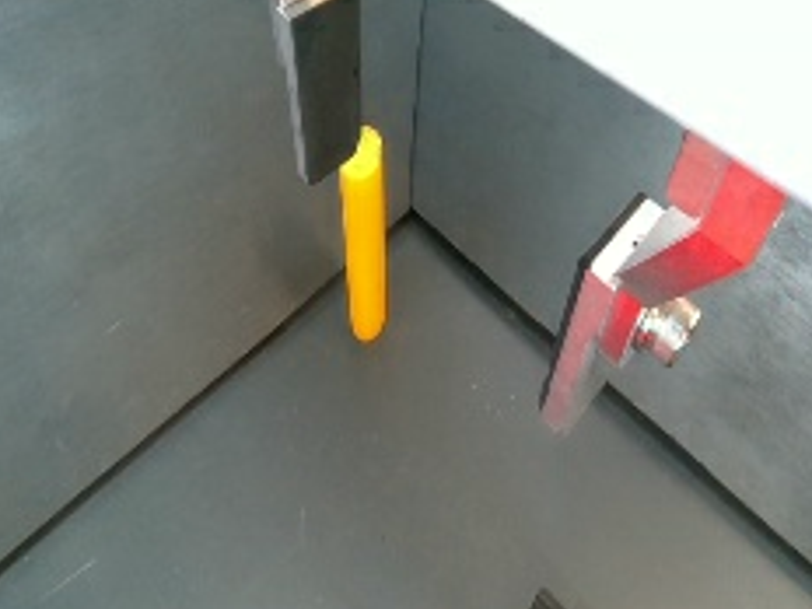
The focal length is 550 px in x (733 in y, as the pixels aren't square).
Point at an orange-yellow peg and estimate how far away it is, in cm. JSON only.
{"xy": [365, 208], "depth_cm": 29.8}
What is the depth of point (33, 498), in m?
0.29
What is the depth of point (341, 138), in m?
0.13
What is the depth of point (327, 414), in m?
0.34
